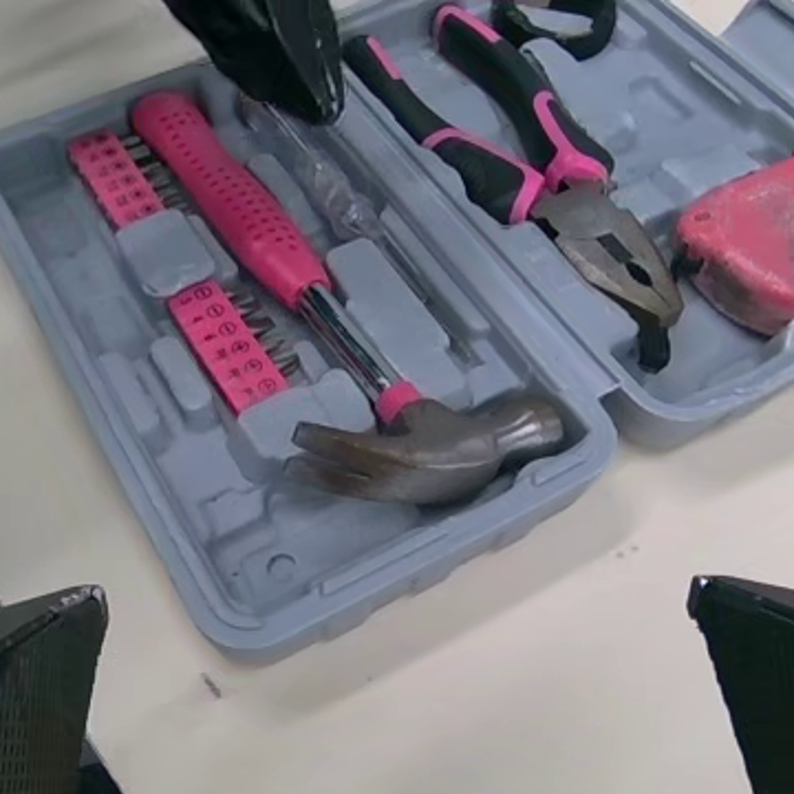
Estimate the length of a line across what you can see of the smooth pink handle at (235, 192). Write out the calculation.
True span ≈ 2.0 cm
Edge pixels: (206, 216), (254, 177)
Span in the image = sqrt((254 - 206)^2 + (216 - 177)^2) = 62 px
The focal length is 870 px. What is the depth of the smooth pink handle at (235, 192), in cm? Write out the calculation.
Distance from the camera = focal length * true span / span in the image = 870 * 2.0 / 62 = 28.1 cm
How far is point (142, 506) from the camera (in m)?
0.229
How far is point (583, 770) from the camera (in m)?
0.210
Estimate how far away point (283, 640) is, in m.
0.208
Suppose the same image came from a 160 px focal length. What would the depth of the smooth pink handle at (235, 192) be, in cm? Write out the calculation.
Distance from the camera = focal length * true span / span in the image = 160 * 2.0 / 62 = 5.2 cm
